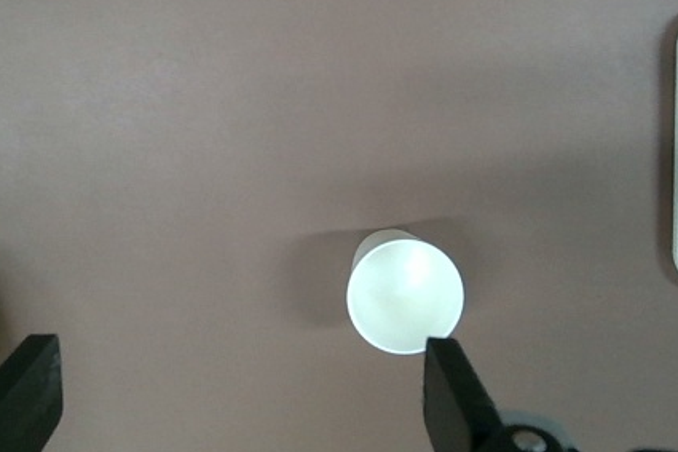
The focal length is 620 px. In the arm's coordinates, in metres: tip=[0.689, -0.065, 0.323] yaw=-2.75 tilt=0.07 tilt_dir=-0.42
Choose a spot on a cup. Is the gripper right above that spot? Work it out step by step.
Cup: pixel (426, 304)
Where the gripper would land: (290, 200)
Error right in the image ≈ 0.098 m
Error up in the image ≈ -0.067 m
Image right, in the arm's axes = (cos(yaw), sin(yaw)) = (cos(-2.75), sin(-2.75)) = (-0.924, -0.382)
Image up, in the arm's axes = (-sin(yaw), cos(yaw)) = (0.382, -0.924)
Move = error right × image right + error up × image up = 0.098 × (-0.924, -0.382) + (-0.067) × (0.382, -0.924) = (-0.116, 0.024) m
Target = tip + move = (0.689, -0.065) + (-0.116, 0.024) = (0.573, -0.041) m
Length of the move = √((-0.116)² + 0.024²) = 0.118 m
Lined up (within 0.02 m)? 0.118 ≥ 0.02, so no
